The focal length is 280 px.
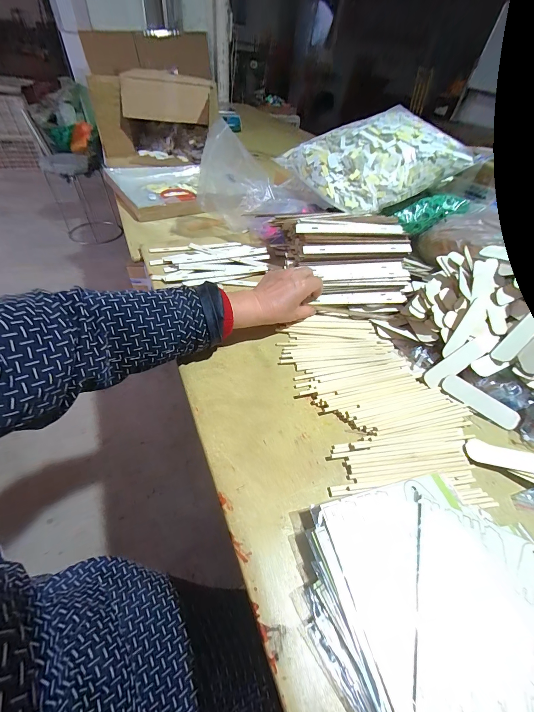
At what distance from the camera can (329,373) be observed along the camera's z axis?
0.411 meters

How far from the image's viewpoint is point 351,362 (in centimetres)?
42.5

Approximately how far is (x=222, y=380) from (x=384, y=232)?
39.9 centimetres

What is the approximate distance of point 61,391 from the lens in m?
0.262

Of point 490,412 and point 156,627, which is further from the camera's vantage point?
point 490,412

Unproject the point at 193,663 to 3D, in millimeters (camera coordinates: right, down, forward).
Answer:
(-85, 358, 329)

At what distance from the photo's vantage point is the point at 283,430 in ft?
1.149

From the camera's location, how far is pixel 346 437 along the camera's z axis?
0.351m

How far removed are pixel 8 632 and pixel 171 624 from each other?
11.10 inches

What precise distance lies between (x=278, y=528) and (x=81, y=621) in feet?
0.784

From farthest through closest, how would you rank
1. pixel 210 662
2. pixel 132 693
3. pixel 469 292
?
pixel 469 292 → pixel 210 662 → pixel 132 693

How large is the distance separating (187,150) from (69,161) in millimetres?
895

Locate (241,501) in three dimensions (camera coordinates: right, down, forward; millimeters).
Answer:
(-27, 149, 290)

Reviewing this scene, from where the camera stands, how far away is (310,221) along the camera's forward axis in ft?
1.669

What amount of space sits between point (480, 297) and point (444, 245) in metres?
0.209

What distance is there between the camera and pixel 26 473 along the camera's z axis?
92.5 centimetres

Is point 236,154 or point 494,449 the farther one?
point 236,154

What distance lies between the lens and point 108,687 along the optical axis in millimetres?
268

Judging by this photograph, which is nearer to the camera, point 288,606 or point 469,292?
point 288,606

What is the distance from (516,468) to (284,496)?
0.278 metres

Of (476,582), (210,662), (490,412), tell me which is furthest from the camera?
(490,412)

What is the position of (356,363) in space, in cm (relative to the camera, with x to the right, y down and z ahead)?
(13.6, 1.1, 42.5)

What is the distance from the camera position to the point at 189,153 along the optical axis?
3.416 ft
